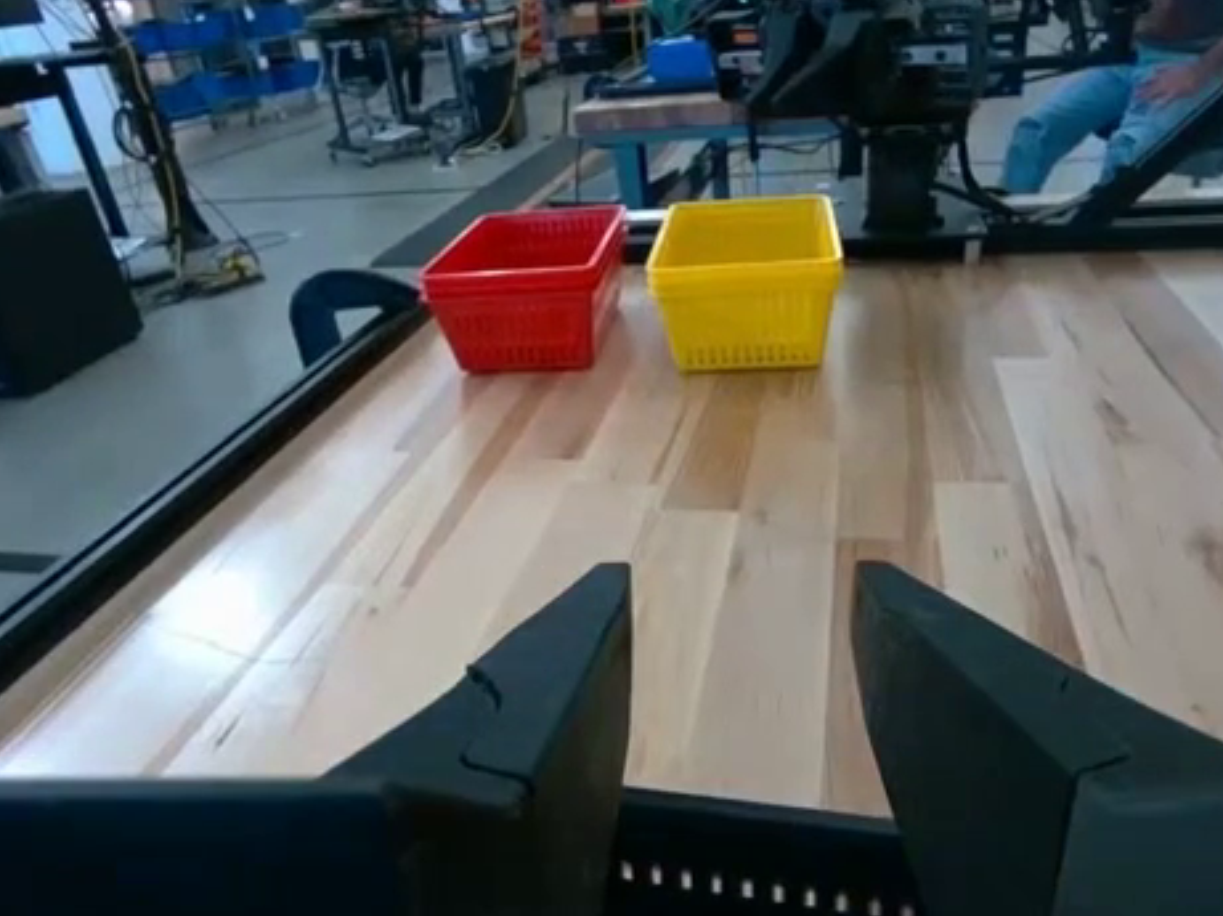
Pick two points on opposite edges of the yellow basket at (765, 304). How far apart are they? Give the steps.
Physical size ≈ 11.0 cm
Edges: (651, 287), (839, 280)
Size in the image = √((839 - 651)² + (287 - 280)²) = 188 px
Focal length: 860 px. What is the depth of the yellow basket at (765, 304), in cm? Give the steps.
Depth = focal length × physical size / size in the image = 860 × 11.0 / 188 = 50.3 cm
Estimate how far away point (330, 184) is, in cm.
482.7
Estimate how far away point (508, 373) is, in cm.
58.1
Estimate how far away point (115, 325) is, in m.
3.41
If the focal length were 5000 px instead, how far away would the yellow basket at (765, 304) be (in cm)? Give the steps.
Depth = focal length × physical size / size in the image = 5000 × 11.0 / 188 = 292.6 cm
